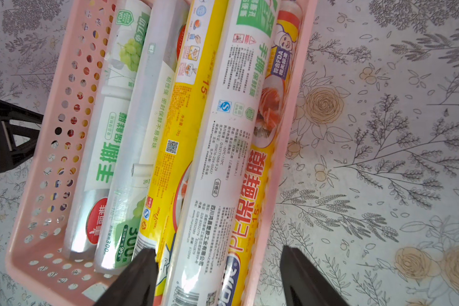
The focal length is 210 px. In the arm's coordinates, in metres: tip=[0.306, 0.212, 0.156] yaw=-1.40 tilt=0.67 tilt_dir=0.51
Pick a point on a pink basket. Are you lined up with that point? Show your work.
Pink basket: pixel (56, 279)
Spot straight below the gripper: (246, 220)
Offset right in the picture ≈ -0.195 m
Offset up in the picture ≈ -0.059 m
Picture right, in the arm's axes = (cos(yaw), sin(yaw)) = (cos(-1.40), sin(-1.40)) = (0.170, -0.985)
Picture up, in the arm's axes = (-sin(yaw), cos(yaw)) = (0.985, 0.170)
Move = offset right × picture right + offset up × picture up = -0.195 × (0.170, -0.985) + (-0.059) × (0.985, 0.170) = (-0.091, 0.182) m
Goal = tip + move = (0.306, 0.212) + (-0.091, 0.182) = (0.215, 0.394) m
Distance to move = √((-0.091)² + 0.182²) = 0.203 m
Lined up (within 0.02 m)? 0.203 ≥ 0.02, so no
